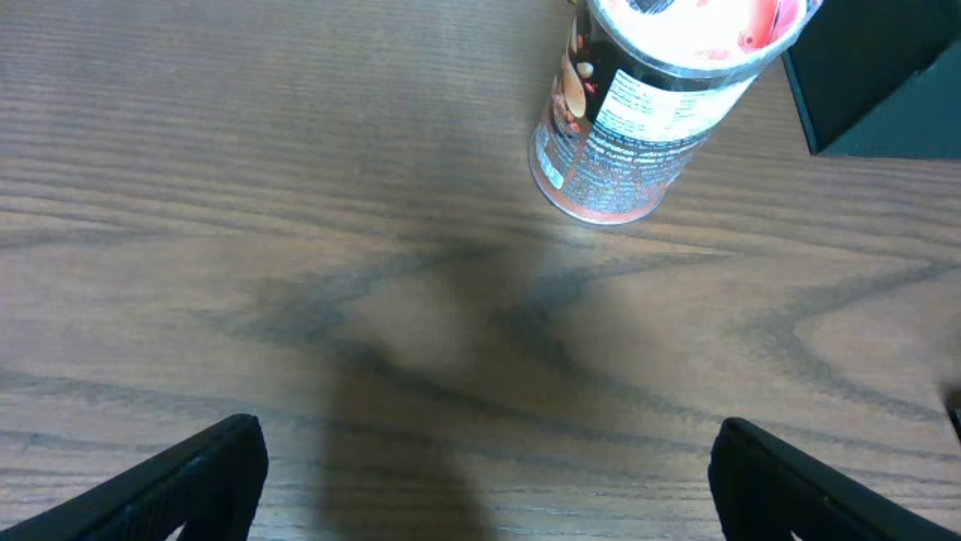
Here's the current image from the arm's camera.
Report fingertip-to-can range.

Approximately 11.3 cm

